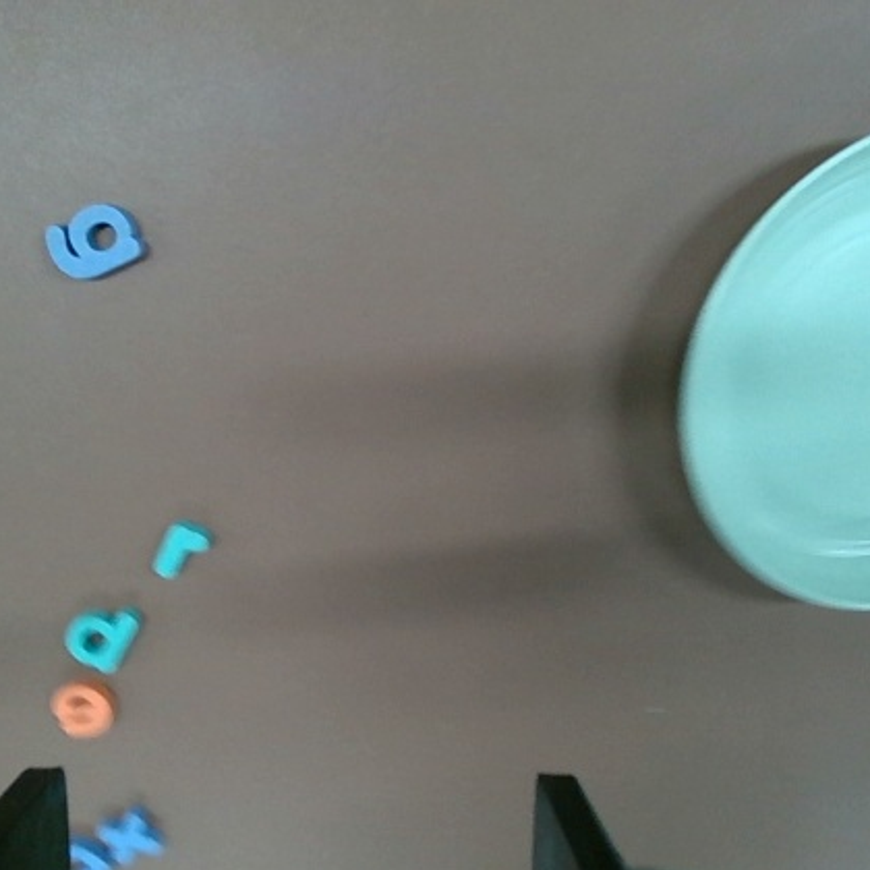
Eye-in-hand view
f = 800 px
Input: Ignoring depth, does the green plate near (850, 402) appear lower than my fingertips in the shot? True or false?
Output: false
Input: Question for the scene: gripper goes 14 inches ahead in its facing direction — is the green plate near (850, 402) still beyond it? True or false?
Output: false
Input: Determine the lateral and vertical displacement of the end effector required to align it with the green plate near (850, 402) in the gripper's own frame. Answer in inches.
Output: 8.6 to the right, 3.2 up
